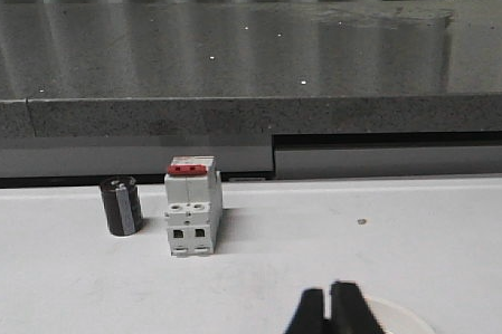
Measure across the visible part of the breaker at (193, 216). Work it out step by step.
Physical size ≈ 8.2 cm
Edges: (193, 156), (193, 254)
Apparent size = 254 − 156 = 98 px
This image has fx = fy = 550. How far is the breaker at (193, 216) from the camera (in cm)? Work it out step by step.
Distance = focal length × physical size ÷ apparent size = 550 × 8.2 ÷ 98 = 46.0 cm
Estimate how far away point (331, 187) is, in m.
0.574
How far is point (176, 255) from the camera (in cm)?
46.3
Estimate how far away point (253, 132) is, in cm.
55.5
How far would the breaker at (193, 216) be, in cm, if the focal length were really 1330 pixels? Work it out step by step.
Distance = focal length × physical size ÷ apparent size = 1330 × 8.2 ÷ 98 = 111.3 cm
